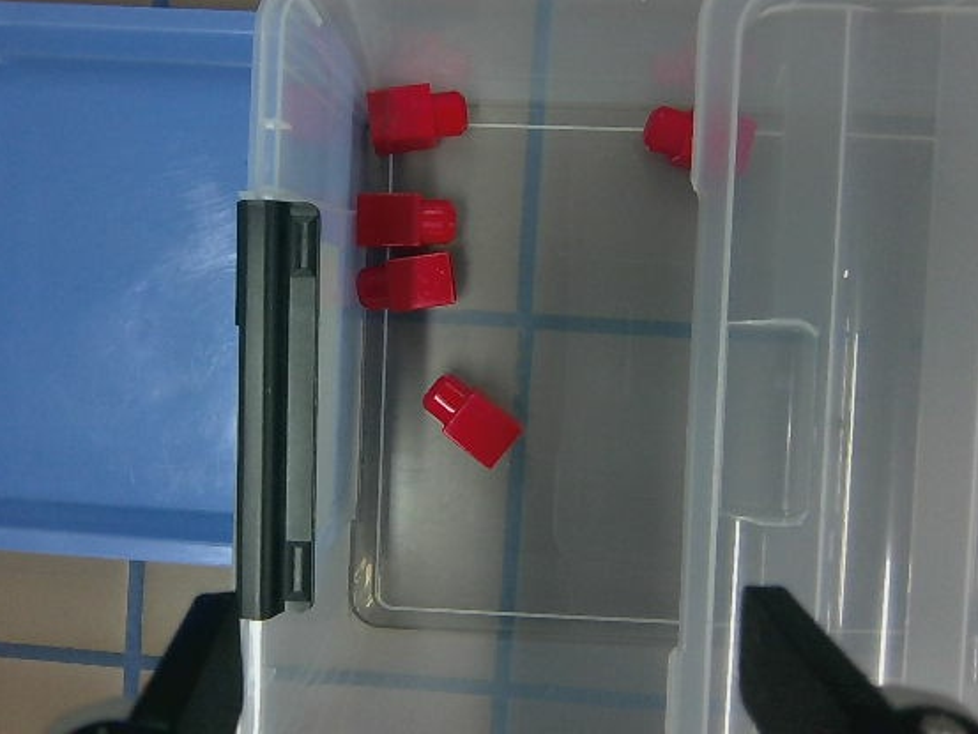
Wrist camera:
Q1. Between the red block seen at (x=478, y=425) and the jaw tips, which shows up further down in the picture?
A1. the jaw tips

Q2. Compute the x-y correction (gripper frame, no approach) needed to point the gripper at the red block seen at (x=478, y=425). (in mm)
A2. right 18 mm, down 43 mm

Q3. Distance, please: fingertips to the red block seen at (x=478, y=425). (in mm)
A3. 316 mm

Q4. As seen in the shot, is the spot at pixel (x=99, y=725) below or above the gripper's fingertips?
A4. below

